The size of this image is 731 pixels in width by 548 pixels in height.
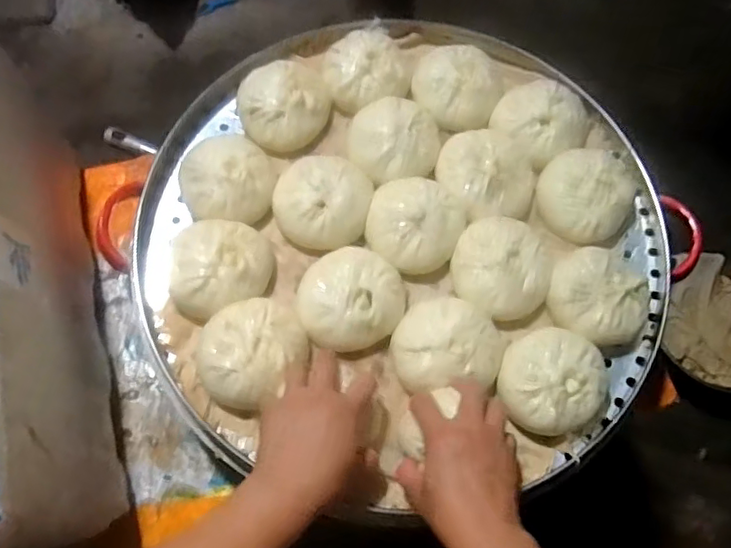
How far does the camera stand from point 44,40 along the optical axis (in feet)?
5.95

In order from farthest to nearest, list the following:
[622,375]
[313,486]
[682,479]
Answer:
[682,479] → [622,375] → [313,486]

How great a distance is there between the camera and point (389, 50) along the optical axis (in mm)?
633

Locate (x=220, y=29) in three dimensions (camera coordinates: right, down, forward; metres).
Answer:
(-0.493, -0.831, 1.945)

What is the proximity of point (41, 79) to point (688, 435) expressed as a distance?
206.9 cm

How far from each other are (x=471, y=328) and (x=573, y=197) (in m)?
0.18

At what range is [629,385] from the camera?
542 mm

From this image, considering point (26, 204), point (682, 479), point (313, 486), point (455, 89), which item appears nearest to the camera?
point (313, 486)

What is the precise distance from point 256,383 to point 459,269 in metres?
0.22

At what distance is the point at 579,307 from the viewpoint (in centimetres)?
53.7

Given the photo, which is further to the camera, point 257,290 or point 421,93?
point 421,93

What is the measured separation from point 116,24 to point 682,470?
2112mm

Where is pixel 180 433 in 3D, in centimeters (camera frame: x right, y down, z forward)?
(-19.3, 16.6, 59.7)

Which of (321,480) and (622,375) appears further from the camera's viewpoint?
(622,375)

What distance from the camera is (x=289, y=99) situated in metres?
0.60

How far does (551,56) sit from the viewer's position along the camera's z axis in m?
2.21

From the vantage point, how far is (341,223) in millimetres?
565

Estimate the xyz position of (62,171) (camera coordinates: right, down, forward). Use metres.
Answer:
(-0.332, -0.112, 0.627)

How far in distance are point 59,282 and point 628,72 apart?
84.34 inches

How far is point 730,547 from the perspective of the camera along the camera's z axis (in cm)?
128.6

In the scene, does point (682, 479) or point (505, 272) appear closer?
point (505, 272)

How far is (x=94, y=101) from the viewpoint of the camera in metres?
1.68

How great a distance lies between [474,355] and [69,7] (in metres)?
1.99
